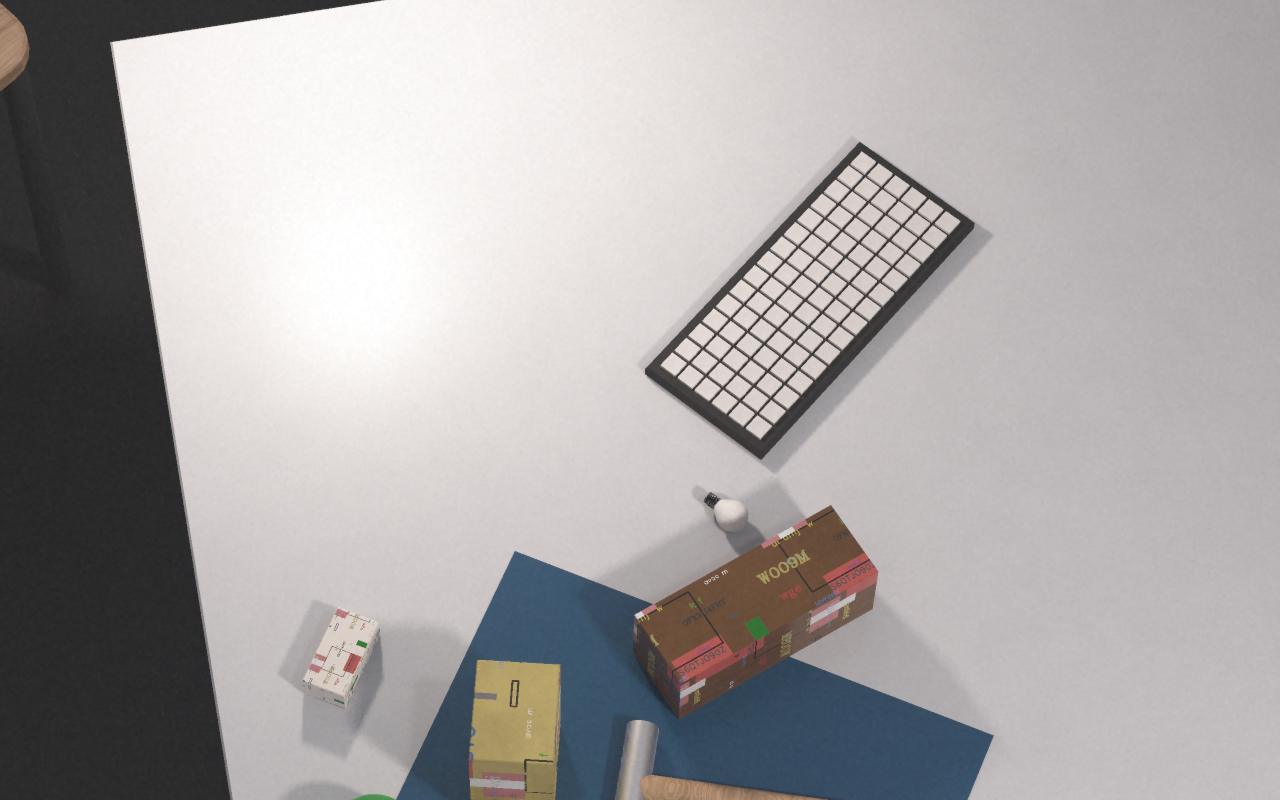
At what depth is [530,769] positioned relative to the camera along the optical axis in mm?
3332

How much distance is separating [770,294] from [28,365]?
3.445 ft

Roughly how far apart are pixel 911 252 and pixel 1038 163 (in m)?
0.157

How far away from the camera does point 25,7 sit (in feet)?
15.012

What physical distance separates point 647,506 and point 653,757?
24.0 cm

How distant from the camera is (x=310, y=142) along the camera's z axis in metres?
3.728

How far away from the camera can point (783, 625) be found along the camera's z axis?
135.16 inches

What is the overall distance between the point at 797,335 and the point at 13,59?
875 millimetres

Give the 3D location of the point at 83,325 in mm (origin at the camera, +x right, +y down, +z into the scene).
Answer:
(-587, -79, 4394)

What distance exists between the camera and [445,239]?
12.088 feet

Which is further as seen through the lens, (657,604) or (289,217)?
(289,217)

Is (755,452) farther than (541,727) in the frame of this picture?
Yes

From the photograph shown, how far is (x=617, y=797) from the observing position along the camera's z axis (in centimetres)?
342.0

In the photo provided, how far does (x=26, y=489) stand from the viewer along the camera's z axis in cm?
430.4

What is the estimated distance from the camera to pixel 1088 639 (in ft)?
11.533

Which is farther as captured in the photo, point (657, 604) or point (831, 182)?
point (831, 182)

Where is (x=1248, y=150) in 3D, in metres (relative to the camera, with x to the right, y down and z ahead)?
(0.547, -0.224, 3.740)
